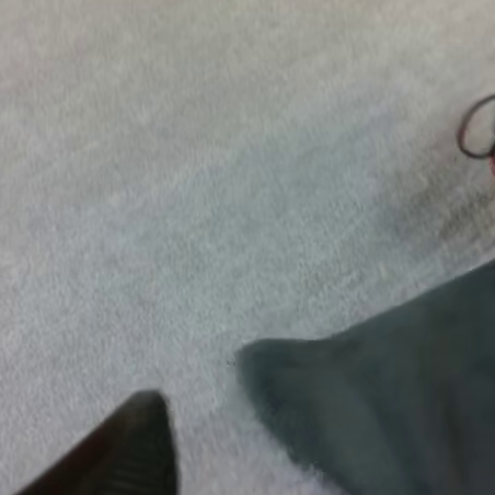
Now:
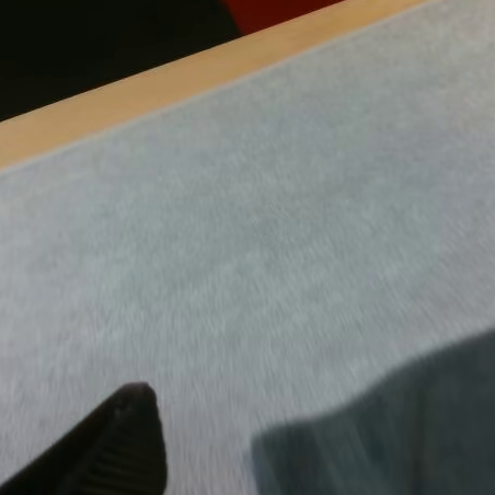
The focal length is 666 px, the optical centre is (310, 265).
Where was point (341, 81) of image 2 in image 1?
out of view
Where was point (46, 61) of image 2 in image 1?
out of view
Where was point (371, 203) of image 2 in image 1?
[116, 55]
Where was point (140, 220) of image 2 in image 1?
out of view
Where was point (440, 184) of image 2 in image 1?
[181, 35]
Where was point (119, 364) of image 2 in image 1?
out of view
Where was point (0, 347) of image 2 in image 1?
out of view
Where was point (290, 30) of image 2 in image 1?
out of view
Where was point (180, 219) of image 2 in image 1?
out of view
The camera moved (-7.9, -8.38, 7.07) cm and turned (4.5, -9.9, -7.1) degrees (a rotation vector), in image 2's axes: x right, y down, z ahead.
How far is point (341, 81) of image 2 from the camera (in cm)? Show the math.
Same point in image 1: out of view, so can't triangulate
Depth ~ 50.6 cm
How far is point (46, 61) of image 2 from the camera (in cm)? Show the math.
Same point in image 1: out of view, so can't triangulate
Depth ~ 56.5 cm
